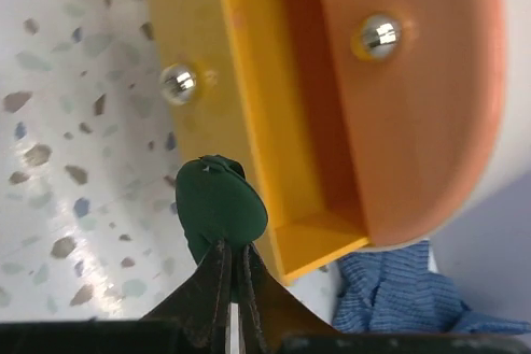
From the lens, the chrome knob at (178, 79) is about 21.3 cm away.
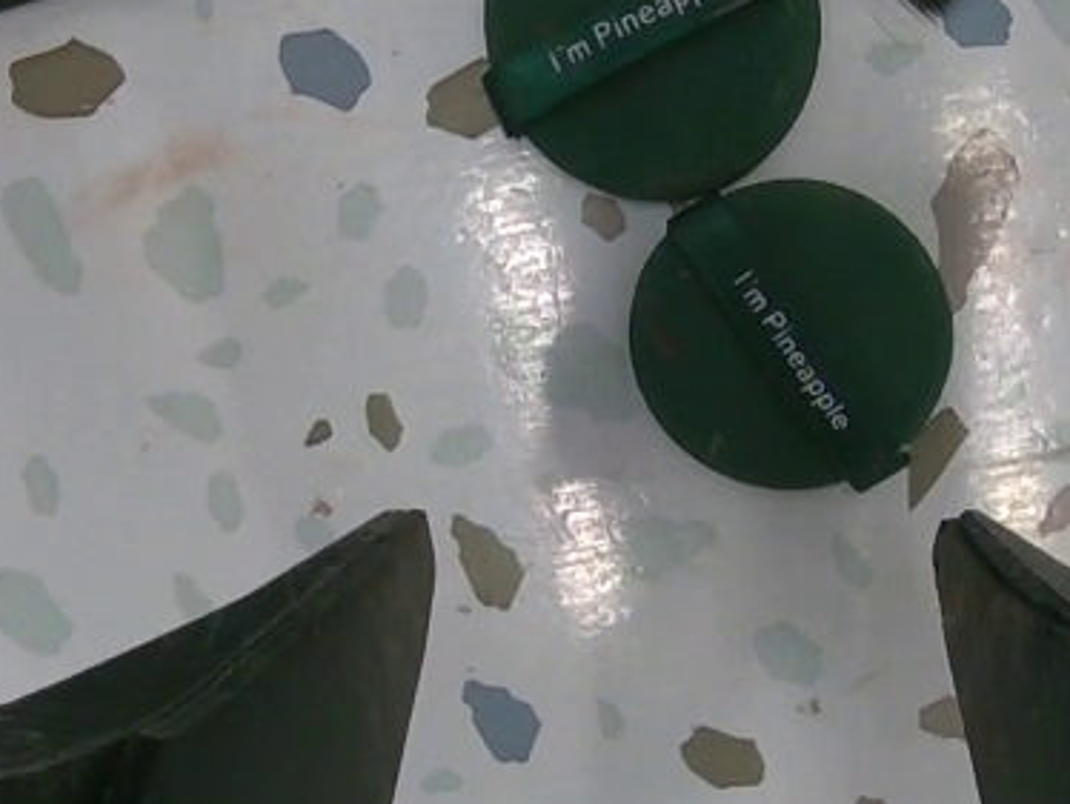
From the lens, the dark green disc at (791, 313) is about 17.9 cm away.
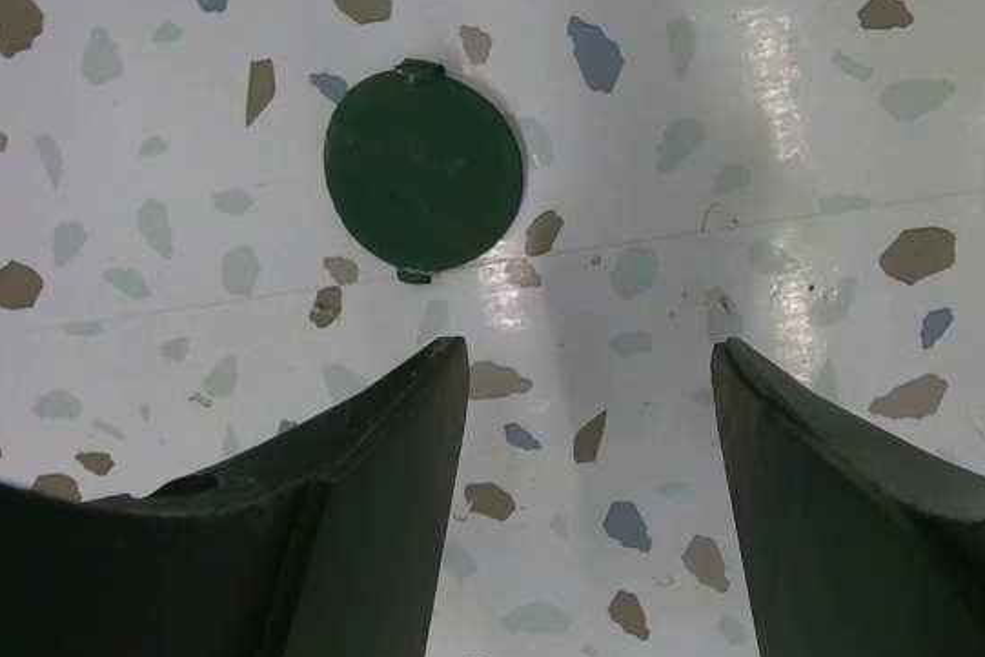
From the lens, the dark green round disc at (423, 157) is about 18.3 cm away.
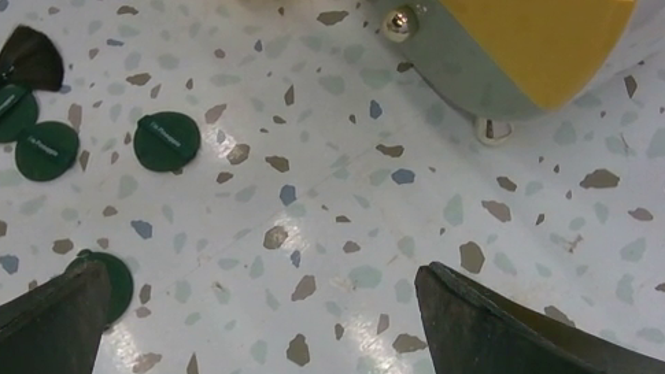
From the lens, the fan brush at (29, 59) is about 44.5 cm away.
